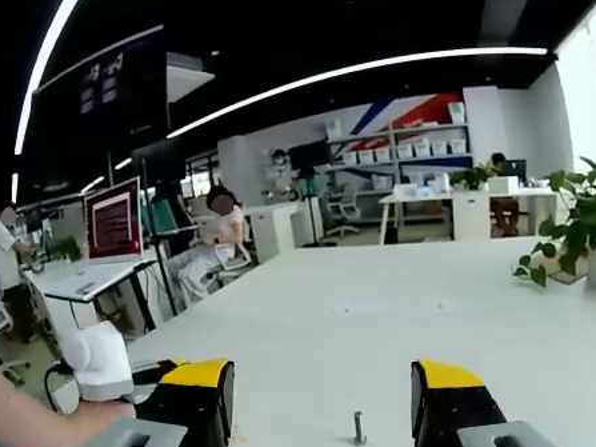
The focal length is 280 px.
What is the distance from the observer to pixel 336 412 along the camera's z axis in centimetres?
31.7

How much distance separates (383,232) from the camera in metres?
3.677

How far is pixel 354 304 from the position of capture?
65.9cm

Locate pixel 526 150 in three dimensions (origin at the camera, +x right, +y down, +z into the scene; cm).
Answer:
(458.9, -158.7, 420.6)

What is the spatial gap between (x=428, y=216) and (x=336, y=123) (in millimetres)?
2955

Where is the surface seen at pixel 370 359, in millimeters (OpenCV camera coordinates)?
(121, 230, 427)

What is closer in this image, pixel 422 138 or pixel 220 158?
pixel 422 138

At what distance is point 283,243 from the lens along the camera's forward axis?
4.484m

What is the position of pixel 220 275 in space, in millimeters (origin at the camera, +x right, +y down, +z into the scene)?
(-802, 529, 2802)

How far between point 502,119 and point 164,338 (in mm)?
6360

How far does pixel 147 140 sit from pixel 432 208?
4804 millimetres

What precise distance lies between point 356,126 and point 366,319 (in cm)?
593.0

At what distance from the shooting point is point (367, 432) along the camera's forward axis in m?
0.269

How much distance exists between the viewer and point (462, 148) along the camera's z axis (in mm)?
4986

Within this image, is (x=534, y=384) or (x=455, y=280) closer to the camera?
(x=534, y=384)

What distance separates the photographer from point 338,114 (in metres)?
5.992

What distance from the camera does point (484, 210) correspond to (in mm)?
2698

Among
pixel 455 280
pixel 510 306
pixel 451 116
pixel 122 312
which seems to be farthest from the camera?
pixel 451 116

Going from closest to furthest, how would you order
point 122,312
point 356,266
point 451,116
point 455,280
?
point 455,280 → point 356,266 → point 122,312 → point 451,116

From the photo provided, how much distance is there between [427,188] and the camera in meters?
3.446

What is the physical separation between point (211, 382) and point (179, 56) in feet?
11.554

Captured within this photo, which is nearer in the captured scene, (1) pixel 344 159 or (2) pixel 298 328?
(2) pixel 298 328

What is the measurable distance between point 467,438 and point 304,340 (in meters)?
0.516
